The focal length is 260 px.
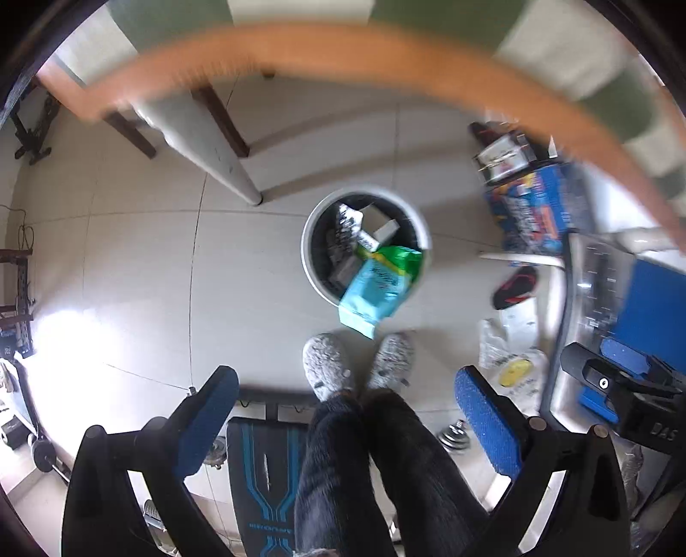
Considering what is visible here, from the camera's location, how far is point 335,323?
2.524 ft

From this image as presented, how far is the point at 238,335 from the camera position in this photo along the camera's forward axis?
2.446ft

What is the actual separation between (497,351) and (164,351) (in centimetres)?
112.0

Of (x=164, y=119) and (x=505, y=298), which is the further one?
(x=505, y=298)

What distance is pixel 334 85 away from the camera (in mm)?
718

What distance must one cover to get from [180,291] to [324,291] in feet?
1.773

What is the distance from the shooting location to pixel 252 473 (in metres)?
0.641

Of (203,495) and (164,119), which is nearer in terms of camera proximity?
(164,119)

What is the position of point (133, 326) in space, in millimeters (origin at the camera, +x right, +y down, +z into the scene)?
(-758, 127, 707)

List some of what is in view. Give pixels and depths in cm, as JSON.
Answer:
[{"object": "white table leg", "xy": [206, 146], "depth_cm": 31.5}, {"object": "round grey trash bin", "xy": [310, 266], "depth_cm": 48.6}, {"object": "blue box", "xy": [534, 214], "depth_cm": 59.4}]

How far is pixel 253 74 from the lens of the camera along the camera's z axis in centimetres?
68.4

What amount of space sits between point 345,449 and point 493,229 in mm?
823

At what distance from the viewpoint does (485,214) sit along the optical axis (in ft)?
2.607

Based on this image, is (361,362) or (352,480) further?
(361,362)

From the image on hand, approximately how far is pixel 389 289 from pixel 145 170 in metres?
0.944

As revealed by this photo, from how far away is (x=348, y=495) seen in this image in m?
0.331

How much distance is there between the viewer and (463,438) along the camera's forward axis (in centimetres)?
73.7

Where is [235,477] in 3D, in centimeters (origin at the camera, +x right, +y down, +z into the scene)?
(-35.4, 60.0, 62.8)
